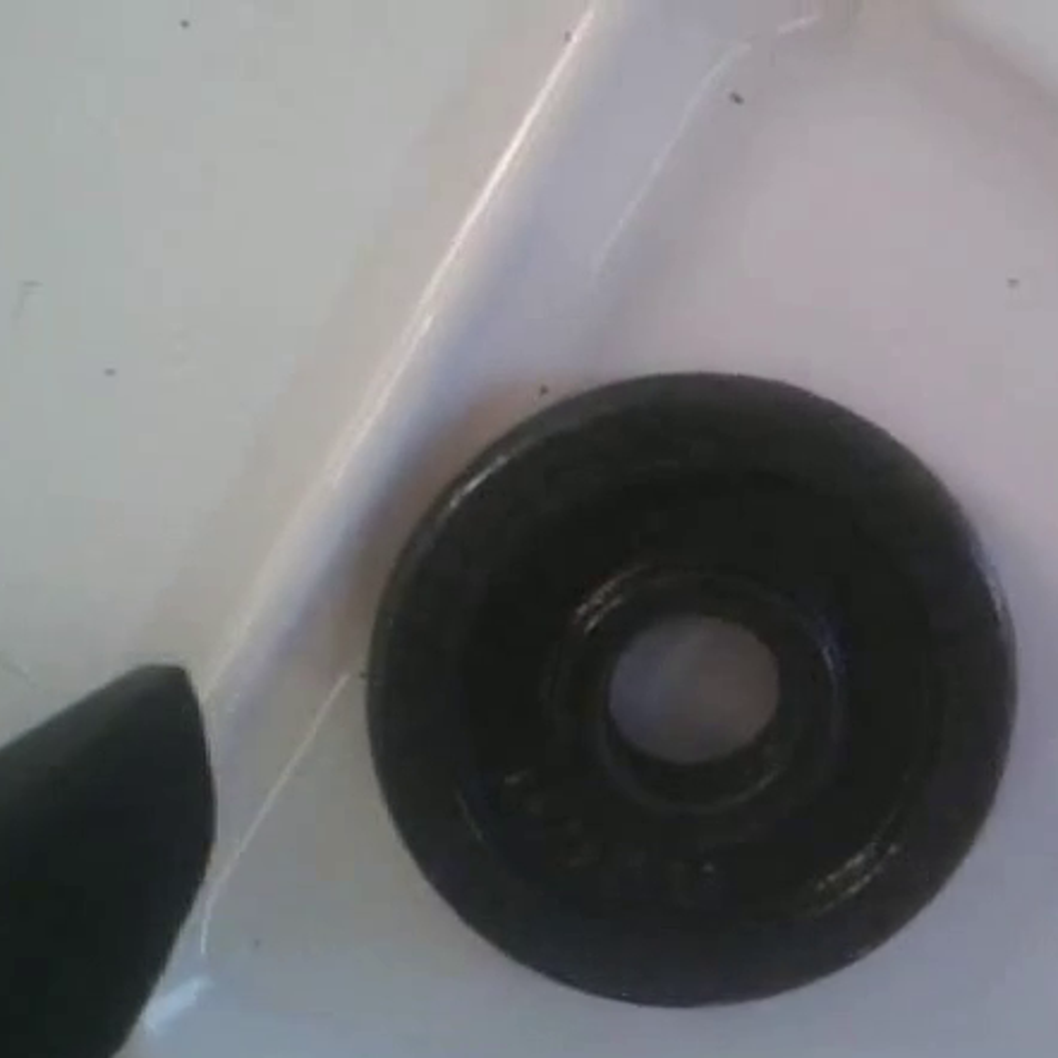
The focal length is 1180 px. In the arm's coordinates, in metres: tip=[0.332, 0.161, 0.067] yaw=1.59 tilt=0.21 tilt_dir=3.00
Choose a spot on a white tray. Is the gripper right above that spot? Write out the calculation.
White tray: at (824, 197)
Spot straight below the gripper: (675, 690)
Gap right in the picture ≈ 0.019 m
Gap up in the picture ≈ 0.071 m
Picture right, in the arm's axes = (cos(yaw), sin(yaw)) = (cos(1.59), sin(1.59)) = (-0.019, 1.000)
Picture up, in the arm's axes = (-sin(yaw), cos(yaw)) = (-1.000, -0.019)
Move = gap right × picture right + gap up × picture up = 0.019 × (-0.019, 1.000) + 0.071 × (-1.000, -0.019) = (-0.071, 0.018) m
Target = tip + move = (0.332, 0.161) + (-0.071, 0.018) = (0.261, 0.179) m
Distance to move = √((-0.071)² + 0.018²) = 0.073 m
Lined up (within 0.02 m)? 0.073 ≥ 0.02, so no
